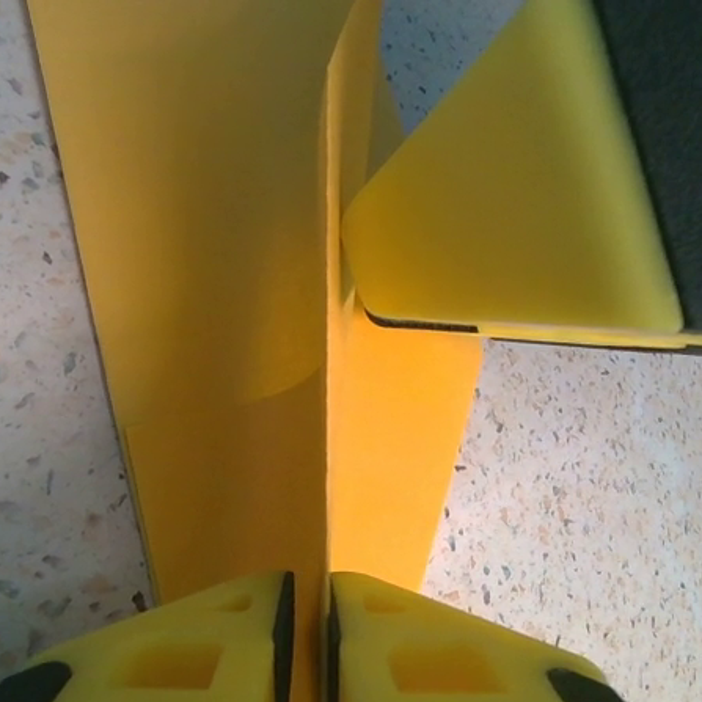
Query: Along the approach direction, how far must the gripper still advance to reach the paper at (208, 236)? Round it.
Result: 5 centimeters
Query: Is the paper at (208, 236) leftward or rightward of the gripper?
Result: Left
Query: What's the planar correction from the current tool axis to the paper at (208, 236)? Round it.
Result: Left 2 centimeters, up 4 centimeters
